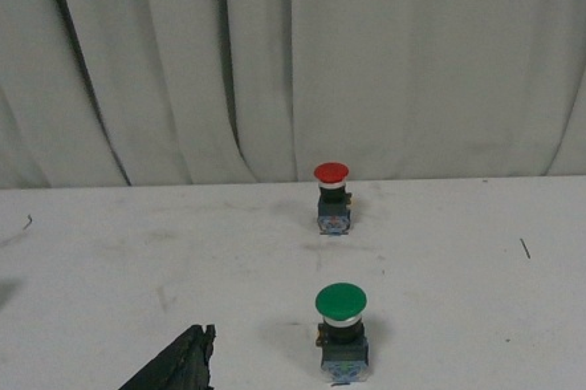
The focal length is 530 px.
[INFO] the red-capped button at [329, 173] or the green button at [341, 301] nearer camera: green button
[INFO] width of the green button at [341, 301] in scene (centimetres): 3.7
